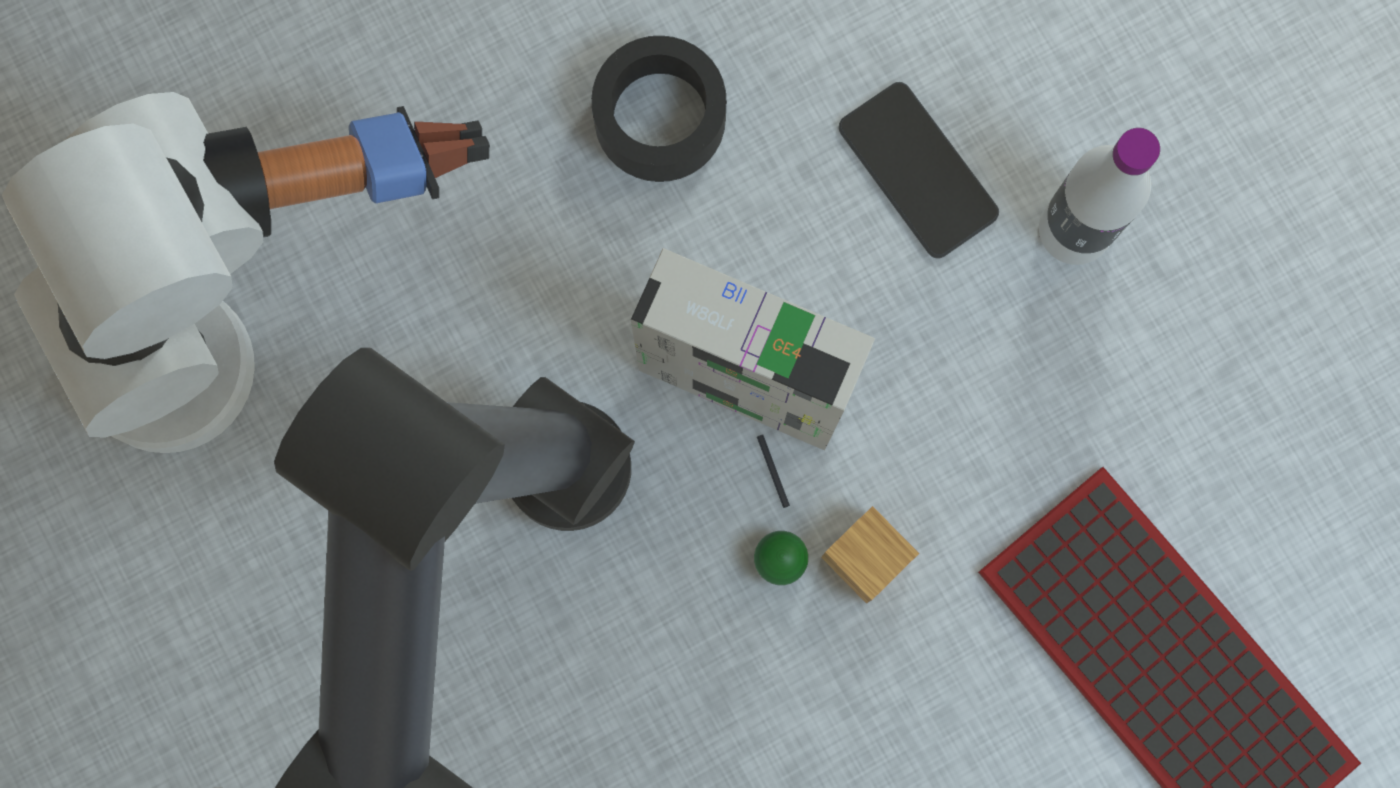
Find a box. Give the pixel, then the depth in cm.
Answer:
(747,349), 136.4 cm

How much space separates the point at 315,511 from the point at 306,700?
0.148m

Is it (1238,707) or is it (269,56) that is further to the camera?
(269,56)

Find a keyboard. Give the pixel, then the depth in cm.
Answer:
[1160,650], 152.4 cm

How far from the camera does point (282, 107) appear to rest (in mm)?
1610

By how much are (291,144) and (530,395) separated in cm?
34.4

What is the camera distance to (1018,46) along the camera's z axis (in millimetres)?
1620

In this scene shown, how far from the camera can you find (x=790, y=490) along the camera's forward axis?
1560mm

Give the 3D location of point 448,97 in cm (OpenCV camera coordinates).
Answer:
(-20.7, -24.4, 161.2)

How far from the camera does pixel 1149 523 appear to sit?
1543 millimetres

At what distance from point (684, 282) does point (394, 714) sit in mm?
471

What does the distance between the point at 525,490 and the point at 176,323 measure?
267mm

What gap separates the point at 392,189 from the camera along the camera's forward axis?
4.673ft

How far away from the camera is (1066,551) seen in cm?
153.6

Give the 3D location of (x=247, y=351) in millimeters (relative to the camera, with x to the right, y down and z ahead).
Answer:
(-358, -34, 1550)

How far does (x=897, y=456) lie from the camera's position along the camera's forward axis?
1.565 metres

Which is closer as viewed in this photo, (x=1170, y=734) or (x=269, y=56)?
(x=1170, y=734)

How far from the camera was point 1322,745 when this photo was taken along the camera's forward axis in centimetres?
151.2
